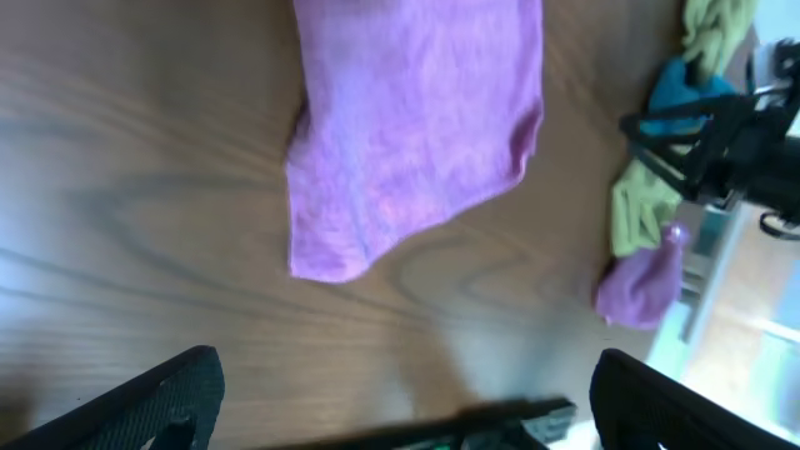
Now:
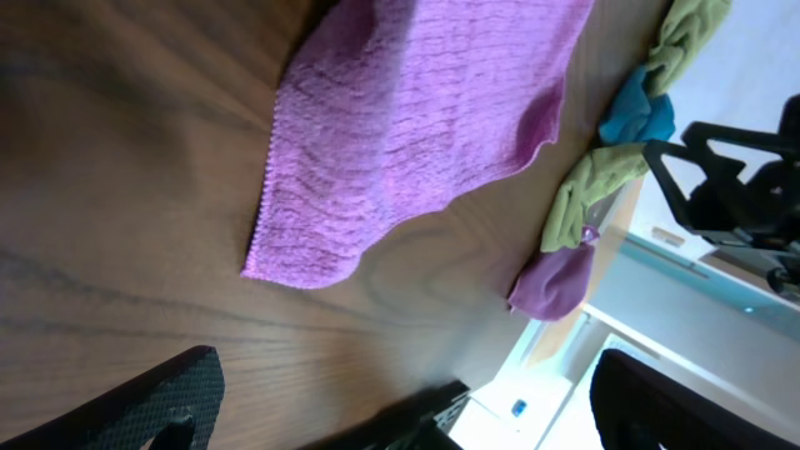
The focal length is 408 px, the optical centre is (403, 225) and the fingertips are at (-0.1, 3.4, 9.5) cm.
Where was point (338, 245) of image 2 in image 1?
[341, 248]
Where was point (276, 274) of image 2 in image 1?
[310, 272]
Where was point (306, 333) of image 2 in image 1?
[354, 322]
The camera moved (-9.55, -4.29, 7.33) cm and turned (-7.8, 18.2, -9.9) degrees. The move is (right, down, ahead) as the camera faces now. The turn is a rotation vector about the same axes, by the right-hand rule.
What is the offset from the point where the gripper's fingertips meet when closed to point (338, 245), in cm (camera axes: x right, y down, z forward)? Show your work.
In image 1: (341, 248)
Lens distortion: small
With the camera's turn undone = (341, 248) rotated by (7.8, -18.2, 9.9) degrees = (198, 167)
Shift in x = 198 - 338 = -140 px
Pixels from centre = 198 - 403 = -205 px
Depth = (focal length * move right - pixels from centre * move ahead) / shift = (408 * (-9.55) - (-205) * 7.33) / (-140) = (-3896.4 - (-1502.65)) / (-140) = -2393.75 / (-140) = 17.1 cm
Right of the camera = (x - centre x) * depth / focal length = (338 - 403) * 17.1 / 408 = -2.7 cm
Down from the camera = (y - centre y) * depth / focal length = (245 - 225) * 17.1 / 408 = 0.8 cm
Offset = (right, down, depth) - fingertips = (-2.7, 0.8, 17.1) - (-0.1, 3.4, 9.5) = (-2.6, -2.6, 7.6) cm
Between the fingers? no
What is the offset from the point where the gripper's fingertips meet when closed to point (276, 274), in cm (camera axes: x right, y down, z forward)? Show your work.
In image 1: (310, 272)
Lens distortion: small
With the camera's turn undone = (310, 272) rotated by (7.8, -18.2, 9.9) degrees = (156, 187)
Shift in x = 156 - 276 = -120 px
Pixels from centre = 156 - 403 = -247 px
Depth = (focal length * move right - pixels from centre * move ahead) / shift = (408 * (-9.55) - (-247) * 7.33) / (-120) = (-3896.4 - (-1810.51)) / (-120) = -2085.89 / (-120) = 17.4 cm
Right of the camera = (x - centre x) * depth / focal length = (276 - 403) * 17.4 / 408 = -5.4 cm
Down from the camera = (y - centre y) * depth / focal length = (274 - 225) * 17.4 / 408 = 2.1 cm
Offset = (right, down, depth) - fingertips = (-5.4, 2.1, 17.4) - (-0.1, 3.4, 9.5) = (-5.3, -1.3, 7.9) cm
Between the fingers? no
